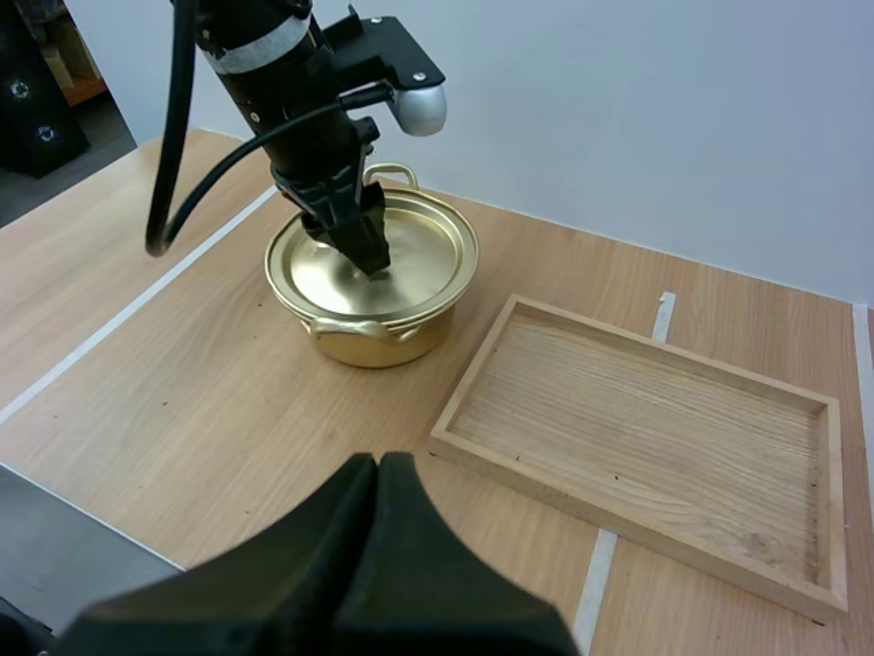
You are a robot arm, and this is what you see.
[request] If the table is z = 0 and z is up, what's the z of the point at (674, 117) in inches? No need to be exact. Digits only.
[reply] 5
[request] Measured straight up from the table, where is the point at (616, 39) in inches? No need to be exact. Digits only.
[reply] 7
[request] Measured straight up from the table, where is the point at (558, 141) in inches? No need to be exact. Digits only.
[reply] 4
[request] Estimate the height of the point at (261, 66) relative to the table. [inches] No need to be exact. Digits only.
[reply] 9
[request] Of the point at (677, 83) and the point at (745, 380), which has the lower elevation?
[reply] point at (745, 380)
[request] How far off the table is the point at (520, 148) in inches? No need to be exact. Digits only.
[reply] 3
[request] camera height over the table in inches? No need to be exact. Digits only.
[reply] 14
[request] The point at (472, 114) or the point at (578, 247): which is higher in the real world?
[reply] point at (472, 114)
